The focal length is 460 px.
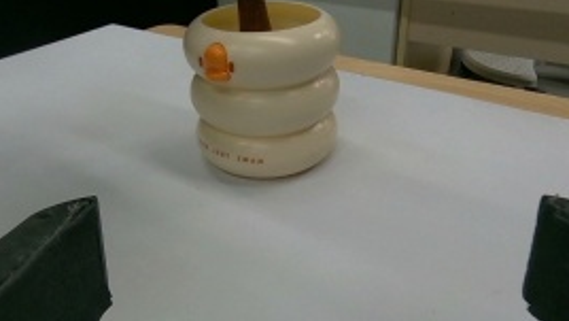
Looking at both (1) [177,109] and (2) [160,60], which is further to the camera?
(2) [160,60]

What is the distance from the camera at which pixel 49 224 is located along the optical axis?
73 millimetres

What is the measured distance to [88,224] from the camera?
78 millimetres

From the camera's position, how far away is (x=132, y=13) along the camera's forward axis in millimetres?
1414

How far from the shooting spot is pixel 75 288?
0.243 feet

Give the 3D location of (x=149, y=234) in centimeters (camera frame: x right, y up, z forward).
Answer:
(-8.0, -4.4, 27.1)

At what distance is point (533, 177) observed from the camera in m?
0.312

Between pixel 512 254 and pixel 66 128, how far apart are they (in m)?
0.352

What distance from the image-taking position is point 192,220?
0.284 metres

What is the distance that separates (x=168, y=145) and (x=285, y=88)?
0.413 ft

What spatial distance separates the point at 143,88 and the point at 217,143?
0.639 feet

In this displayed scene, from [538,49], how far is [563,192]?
121.3cm

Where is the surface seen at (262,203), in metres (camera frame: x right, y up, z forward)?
(-0.014, -0.028, 0.296)

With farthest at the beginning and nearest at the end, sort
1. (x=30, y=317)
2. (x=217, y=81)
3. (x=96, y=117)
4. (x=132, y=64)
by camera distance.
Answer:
(x=132, y=64)
(x=96, y=117)
(x=217, y=81)
(x=30, y=317)

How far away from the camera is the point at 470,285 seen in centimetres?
23.1

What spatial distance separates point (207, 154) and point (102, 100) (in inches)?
7.04

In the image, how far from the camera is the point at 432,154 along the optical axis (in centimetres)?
34.1

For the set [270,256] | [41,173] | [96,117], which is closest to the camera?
[270,256]

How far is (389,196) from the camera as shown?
0.978ft

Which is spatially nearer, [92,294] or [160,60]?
[92,294]

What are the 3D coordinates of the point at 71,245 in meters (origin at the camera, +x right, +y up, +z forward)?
(-0.035, -0.014, 0.073)

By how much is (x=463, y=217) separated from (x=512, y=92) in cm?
25.3

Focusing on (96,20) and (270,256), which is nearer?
(270,256)
